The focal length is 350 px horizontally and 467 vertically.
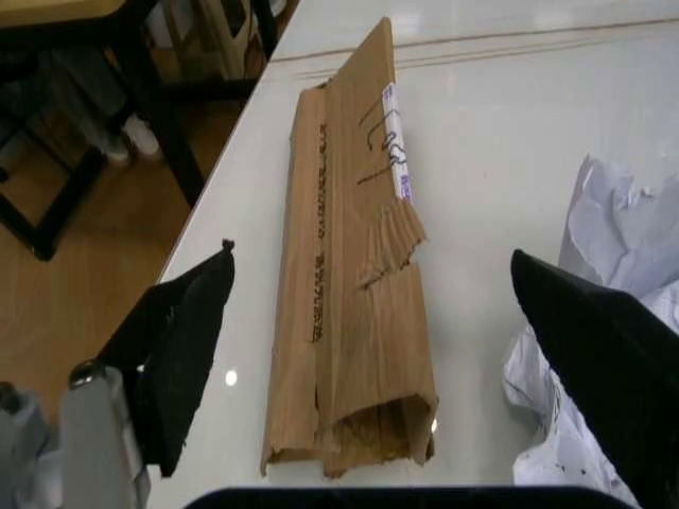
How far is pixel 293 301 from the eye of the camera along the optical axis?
19.6cm

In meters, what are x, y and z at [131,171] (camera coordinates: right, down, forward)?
(-0.998, -0.310, 1.656)

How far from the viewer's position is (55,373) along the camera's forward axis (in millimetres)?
1145

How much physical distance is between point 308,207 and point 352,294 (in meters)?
0.072

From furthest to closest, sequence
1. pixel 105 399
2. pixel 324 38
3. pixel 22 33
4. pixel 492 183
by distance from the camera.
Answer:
pixel 22 33 > pixel 324 38 > pixel 492 183 > pixel 105 399

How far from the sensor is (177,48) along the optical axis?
180.7 cm

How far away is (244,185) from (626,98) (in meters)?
0.332

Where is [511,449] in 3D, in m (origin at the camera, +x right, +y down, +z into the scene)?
(0.093, 0.077, 0.182)

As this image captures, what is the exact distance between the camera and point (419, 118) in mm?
317

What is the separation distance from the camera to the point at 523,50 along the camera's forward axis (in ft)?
1.110

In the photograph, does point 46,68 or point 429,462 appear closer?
point 429,462

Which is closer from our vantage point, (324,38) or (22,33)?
(324,38)

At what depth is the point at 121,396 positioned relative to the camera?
0.067 meters

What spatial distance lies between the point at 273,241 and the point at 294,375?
0.386 ft

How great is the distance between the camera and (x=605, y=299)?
8.5 centimetres

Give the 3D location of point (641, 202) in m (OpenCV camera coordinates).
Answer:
(0.117, -0.016, 0.131)

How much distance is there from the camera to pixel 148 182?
1590 millimetres

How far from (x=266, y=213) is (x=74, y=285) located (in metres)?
1.413

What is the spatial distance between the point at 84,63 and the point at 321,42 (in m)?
1.361

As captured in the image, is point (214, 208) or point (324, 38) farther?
point (324, 38)

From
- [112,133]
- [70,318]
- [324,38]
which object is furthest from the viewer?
[112,133]

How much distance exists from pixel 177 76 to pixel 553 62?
1.964 m

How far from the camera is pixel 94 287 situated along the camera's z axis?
1.309 meters
